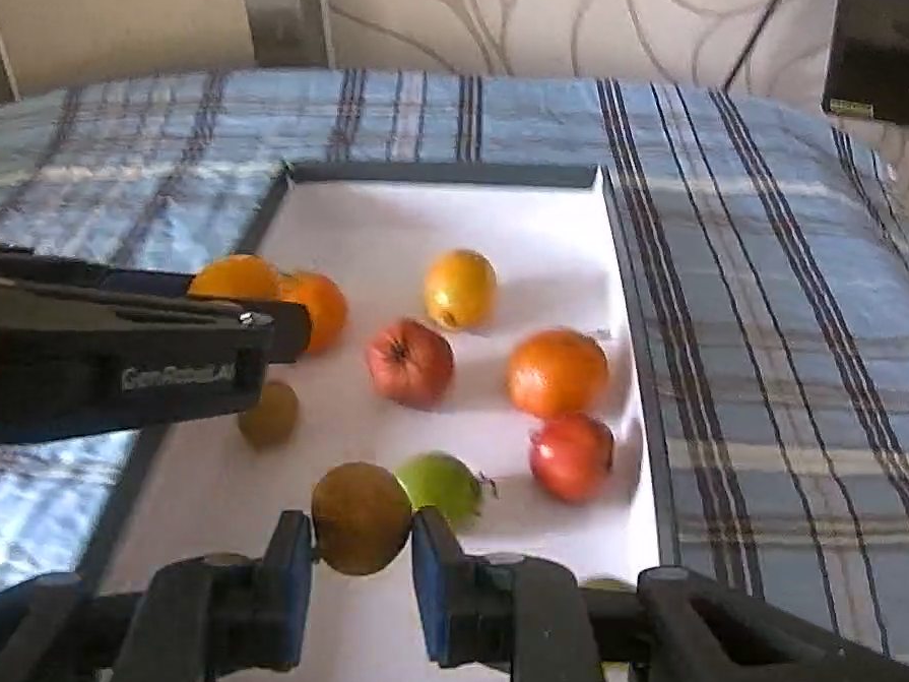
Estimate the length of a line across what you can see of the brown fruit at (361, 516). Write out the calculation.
Real span: about 2.1 cm
Edge pixels: (361, 462), (361, 575)
Span in pixels = 575 - 462 = 113 px
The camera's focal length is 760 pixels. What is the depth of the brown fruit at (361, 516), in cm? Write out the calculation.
Distance from the camera = focal length * real span / span in pixels = 760 * 2.1 / 113 = 14.1 cm
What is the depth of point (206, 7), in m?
0.616
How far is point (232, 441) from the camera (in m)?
0.297
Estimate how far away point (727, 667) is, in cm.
6.4
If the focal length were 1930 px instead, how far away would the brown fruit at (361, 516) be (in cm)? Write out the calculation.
Distance from the camera = focal length * real span / span in pixels = 1930 * 2.1 / 113 = 35.9 cm
